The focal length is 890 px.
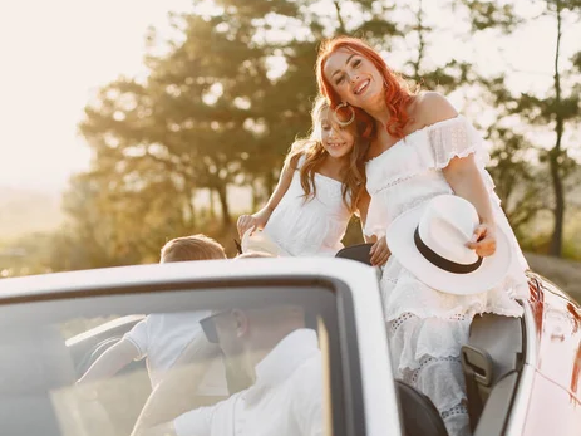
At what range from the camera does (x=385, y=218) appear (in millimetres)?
3549

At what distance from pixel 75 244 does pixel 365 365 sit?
103 feet

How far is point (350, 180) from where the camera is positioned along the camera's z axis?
3.94 m

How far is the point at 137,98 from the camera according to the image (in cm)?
2836

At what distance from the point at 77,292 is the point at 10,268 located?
2239 cm

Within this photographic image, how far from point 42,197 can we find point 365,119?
7821 cm

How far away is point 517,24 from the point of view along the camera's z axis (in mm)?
20855

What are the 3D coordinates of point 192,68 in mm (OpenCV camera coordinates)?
(-2954, -4511, 26881)

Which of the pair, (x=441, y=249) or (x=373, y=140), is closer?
(x=441, y=249)

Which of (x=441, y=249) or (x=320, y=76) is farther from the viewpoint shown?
(x=320, y=76)

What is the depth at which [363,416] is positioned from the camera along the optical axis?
57.3 inches

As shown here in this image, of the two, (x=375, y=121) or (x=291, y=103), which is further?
(x=291, y=103)

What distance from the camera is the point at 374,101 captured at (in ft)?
11.7

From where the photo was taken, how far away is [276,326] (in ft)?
5.45

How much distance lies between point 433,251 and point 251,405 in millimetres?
1270

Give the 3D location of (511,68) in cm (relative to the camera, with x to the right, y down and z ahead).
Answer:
(525, -355, 2093)

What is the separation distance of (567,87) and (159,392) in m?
19.6

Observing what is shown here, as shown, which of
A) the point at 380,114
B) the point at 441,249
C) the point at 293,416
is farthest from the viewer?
the point at 380,114

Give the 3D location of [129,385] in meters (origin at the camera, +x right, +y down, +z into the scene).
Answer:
(-0.34, 0.35, 1.88)

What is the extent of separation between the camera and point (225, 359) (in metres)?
1.77

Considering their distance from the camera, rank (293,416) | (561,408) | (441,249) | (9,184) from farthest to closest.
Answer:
(9,184) > (441,249) > (561,408) > (293,416)

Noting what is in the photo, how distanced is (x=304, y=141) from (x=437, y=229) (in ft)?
6.19

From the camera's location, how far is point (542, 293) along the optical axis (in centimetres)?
295
